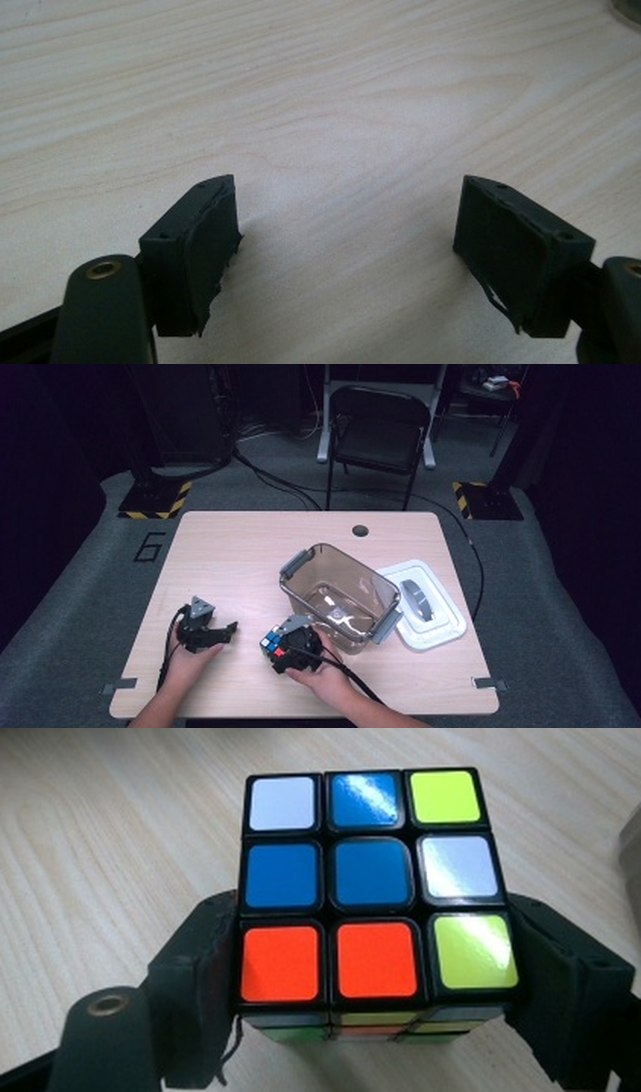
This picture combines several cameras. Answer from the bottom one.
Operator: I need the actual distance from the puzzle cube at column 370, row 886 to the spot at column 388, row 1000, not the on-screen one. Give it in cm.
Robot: 2 cm
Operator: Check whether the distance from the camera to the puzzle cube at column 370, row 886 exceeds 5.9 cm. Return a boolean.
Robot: true
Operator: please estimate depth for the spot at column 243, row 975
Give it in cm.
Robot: 8 cm
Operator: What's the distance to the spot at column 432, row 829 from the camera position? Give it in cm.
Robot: 9 cm
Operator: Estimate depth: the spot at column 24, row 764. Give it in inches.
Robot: 7 in
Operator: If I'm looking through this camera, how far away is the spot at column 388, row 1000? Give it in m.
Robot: 0.08 m
